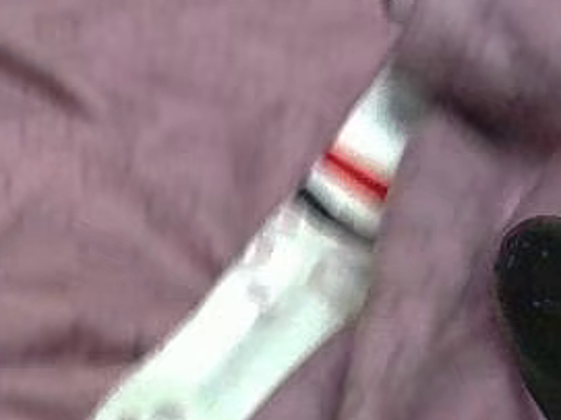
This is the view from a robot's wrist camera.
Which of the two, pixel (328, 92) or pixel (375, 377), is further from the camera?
pixel (328, 92)
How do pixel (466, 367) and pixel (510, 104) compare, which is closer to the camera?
pixel (466, 367)
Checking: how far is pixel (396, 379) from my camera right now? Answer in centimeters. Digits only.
15.1
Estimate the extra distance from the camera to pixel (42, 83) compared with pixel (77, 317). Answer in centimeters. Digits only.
7.2
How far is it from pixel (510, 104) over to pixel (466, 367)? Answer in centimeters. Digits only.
8.5
